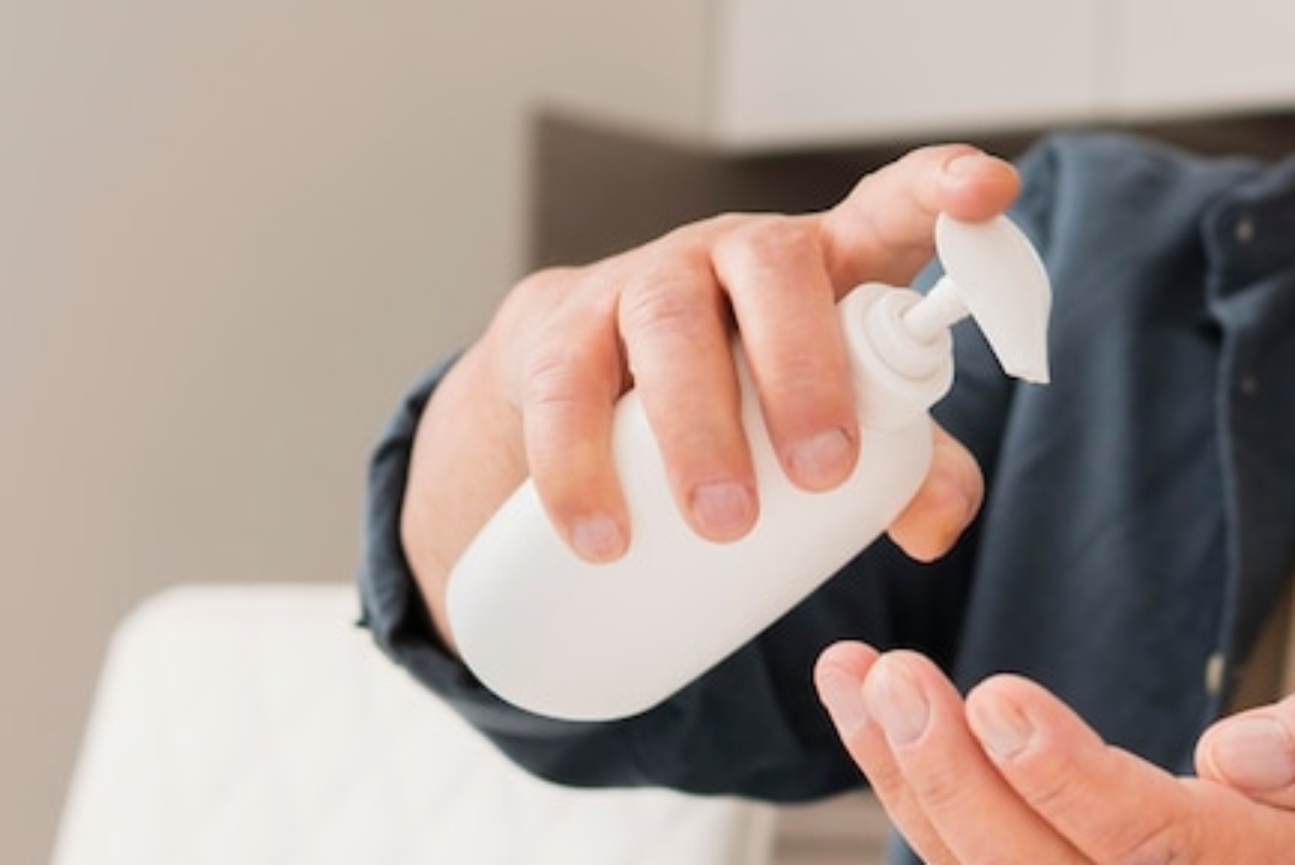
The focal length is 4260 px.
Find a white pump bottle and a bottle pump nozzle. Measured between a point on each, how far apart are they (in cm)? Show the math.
White pump bottle: pixel (791, 543), depth ≈ 109.8 cm
Bottle pump nozzle: pixel (991, 291), depth ≈ 105.1 cm
Offset across the image ≈ 8.0 cm
Depth offset = 109.8 - 105.1 = 4.7 cm
Distance = √(offset across the image² + depth offset²) = √(8.0² + 4.7²) = 9.3 cm
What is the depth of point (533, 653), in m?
1.14
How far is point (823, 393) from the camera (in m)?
1.06
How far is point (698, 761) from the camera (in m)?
1.63
